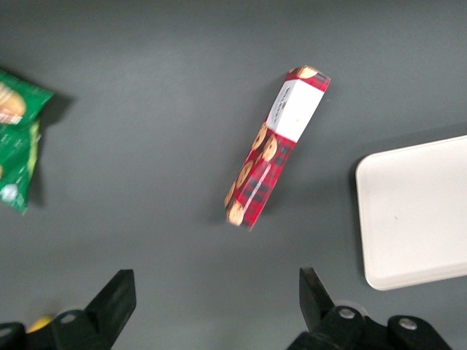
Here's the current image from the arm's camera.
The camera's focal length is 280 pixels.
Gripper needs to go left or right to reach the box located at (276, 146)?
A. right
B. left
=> A.
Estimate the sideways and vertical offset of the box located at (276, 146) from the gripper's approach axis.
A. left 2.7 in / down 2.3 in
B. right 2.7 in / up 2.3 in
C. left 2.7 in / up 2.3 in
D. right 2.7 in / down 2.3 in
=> B.
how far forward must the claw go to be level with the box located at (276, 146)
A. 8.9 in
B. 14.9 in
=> A.
